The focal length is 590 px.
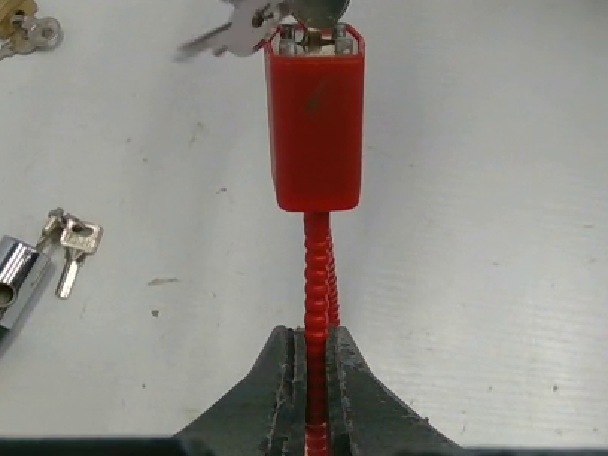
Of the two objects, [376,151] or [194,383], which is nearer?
[194,383]

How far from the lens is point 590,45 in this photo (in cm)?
32.9

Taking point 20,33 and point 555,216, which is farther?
point 20,33

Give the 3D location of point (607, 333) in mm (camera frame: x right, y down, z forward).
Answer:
(141, 49, 265)

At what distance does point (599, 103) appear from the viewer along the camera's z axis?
12.35 inches

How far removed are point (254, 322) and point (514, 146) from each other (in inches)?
6.42

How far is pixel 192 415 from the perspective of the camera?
0.868 feet

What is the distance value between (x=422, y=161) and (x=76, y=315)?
19.2 cm

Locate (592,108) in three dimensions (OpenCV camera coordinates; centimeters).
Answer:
(15.5, -6.4, 31.3)

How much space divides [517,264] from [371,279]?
0.071 m

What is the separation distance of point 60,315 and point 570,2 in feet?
1.080

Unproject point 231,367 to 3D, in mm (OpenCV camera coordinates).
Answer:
(-34, 66, 272)

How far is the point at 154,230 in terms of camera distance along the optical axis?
30.4 cm

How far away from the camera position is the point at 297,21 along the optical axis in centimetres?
11.5

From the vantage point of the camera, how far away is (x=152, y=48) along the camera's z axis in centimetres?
35.0

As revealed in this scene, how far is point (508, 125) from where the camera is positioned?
0.312m

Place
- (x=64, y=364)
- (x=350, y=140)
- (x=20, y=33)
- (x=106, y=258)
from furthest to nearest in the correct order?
(x=20, y=33)
(x=106, y=258)
(x=64, y=364)
(x=350, y=140)

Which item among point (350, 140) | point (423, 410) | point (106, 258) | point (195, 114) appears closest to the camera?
point (350, 140)

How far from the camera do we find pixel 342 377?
10.4 centimetres

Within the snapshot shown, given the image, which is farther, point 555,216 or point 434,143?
point 434,143

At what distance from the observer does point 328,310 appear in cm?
14.3

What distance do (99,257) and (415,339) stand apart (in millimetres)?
164
